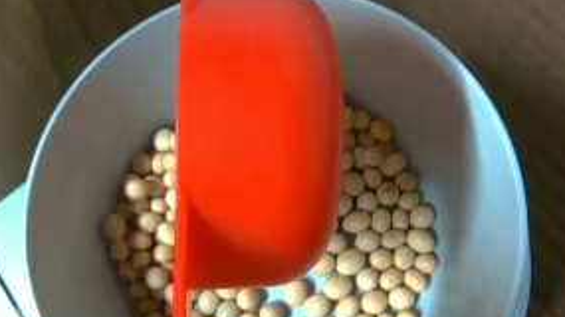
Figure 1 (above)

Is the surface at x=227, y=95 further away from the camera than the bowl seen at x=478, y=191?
No

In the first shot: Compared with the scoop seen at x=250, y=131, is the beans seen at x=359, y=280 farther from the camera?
Yes

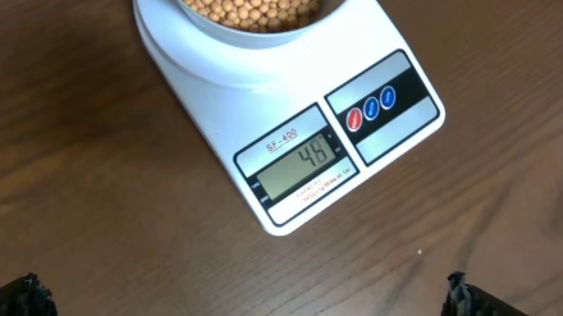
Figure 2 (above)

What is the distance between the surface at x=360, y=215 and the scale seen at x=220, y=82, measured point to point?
13.1 centimeters

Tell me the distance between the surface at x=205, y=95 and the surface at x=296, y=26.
7.1 centimeters

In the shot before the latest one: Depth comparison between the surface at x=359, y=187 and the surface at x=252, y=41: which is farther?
The surface at x=359, y=187

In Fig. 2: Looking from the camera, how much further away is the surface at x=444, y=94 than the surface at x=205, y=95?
5.6 centimeters

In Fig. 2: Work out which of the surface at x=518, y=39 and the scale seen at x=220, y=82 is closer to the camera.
The scale seen at x=220, y=82

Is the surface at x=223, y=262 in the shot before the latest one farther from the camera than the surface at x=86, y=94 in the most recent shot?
No

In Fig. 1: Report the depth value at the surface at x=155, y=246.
19.0 centimeters

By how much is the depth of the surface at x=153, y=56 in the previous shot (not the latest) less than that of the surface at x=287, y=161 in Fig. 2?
9.2 centimeters

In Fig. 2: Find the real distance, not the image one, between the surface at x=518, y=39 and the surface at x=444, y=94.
8.1 centimeters

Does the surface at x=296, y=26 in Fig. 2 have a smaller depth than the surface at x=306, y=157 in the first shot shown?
No

